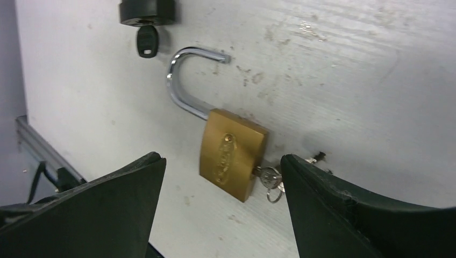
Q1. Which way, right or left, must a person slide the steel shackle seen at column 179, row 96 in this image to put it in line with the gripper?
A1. right

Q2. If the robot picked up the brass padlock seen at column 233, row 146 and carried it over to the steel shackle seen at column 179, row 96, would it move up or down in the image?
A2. up

